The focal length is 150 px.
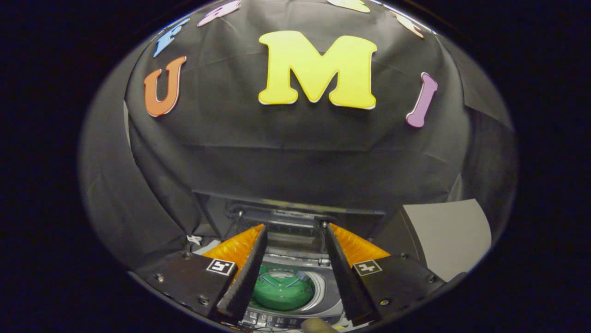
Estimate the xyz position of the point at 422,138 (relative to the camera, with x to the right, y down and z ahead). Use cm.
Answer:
(51.4, -13.9, 45.1)

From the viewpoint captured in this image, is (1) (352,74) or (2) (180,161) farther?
(2) (180,161)

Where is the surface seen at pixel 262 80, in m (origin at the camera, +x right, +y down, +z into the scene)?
(-0.109, -0.293, 0.352)

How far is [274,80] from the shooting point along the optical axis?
1.146 feet

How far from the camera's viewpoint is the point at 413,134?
1.457 feet

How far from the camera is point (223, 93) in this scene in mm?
367

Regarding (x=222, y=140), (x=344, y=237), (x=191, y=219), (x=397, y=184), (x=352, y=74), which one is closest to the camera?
(x=344, y=237)

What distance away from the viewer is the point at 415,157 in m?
0.500

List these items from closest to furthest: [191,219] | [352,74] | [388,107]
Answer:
[352,74], [388,107], [191,219]

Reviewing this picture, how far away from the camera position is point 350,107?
40.0 centimetres

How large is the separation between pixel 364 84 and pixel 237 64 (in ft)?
1.292

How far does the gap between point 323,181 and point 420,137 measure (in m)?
0.471

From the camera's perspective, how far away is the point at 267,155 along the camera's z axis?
1.655 feet

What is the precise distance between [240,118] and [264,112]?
83mm

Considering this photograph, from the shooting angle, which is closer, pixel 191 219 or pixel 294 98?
pixel 294 98

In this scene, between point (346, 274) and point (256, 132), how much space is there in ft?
1.548

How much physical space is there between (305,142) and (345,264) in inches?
17.07

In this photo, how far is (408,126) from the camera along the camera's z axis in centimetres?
42.8

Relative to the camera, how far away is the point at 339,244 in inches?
4.06

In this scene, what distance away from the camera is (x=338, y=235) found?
0.123 m

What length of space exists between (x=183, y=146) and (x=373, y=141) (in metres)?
0.747

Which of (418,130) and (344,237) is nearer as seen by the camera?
(344,237)

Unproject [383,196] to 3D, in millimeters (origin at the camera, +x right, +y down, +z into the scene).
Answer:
(401, 158, 619)
